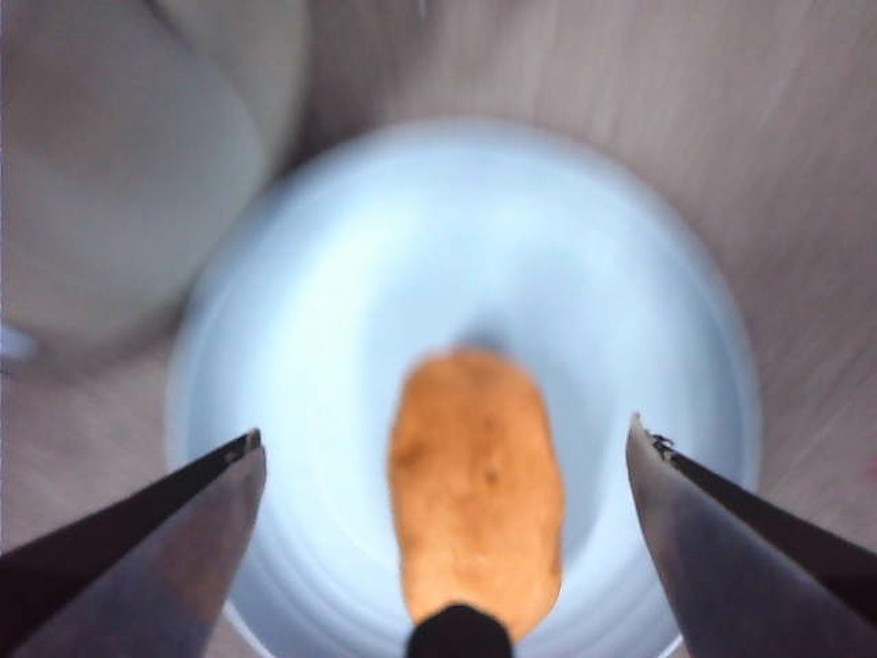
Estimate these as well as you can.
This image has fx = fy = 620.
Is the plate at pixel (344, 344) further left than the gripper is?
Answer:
Yes.
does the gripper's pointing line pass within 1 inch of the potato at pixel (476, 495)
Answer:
No.
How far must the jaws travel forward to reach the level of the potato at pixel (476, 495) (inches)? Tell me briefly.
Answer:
About 1.2 inches, forward only.
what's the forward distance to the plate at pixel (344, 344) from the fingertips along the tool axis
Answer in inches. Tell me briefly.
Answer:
About 4.0 inches, forward only.
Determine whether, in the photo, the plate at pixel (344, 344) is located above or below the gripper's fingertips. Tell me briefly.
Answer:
In the photo, the plate at pixel (344, 344) is above the gripper's fingertips.
